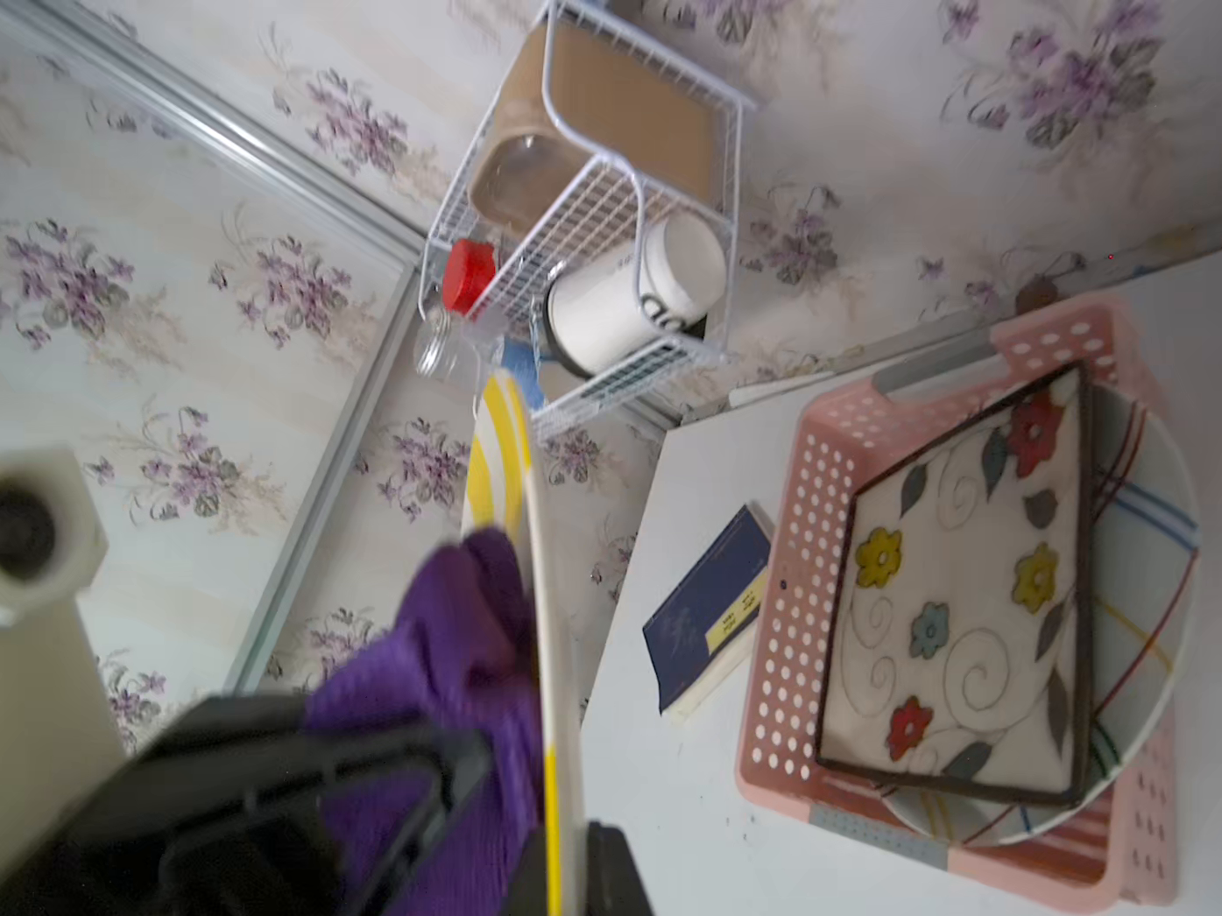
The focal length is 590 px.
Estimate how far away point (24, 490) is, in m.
0.121
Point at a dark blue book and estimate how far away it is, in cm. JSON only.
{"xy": [700, 625], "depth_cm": 60.8}
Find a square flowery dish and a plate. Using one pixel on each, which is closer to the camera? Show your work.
Square flowery dish: pixel (957, 680), depth ≈ 32.9 cm
Plate: pixel (1144, 509), depth ≈ 26.1 cm
Compare the depths: 26.1 < 32.9
Closer: plate
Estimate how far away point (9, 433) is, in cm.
54.3
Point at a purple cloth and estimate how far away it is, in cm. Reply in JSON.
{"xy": [448, 669], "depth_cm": 11.1}
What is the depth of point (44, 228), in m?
0.558
